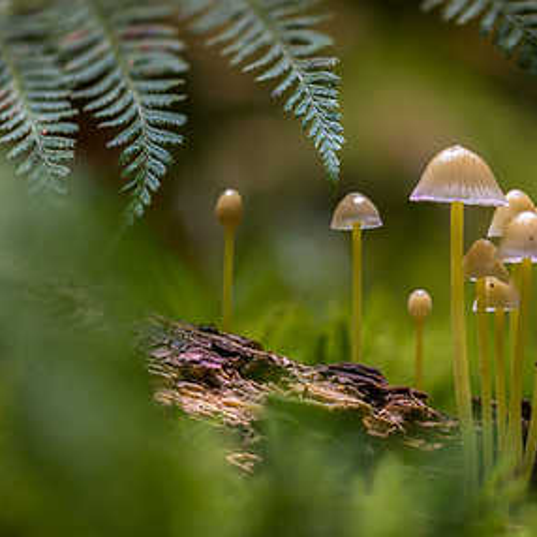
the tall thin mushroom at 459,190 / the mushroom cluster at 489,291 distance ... 1.1 inches
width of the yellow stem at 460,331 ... 0.1 inches
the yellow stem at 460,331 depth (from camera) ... 9.9 inches
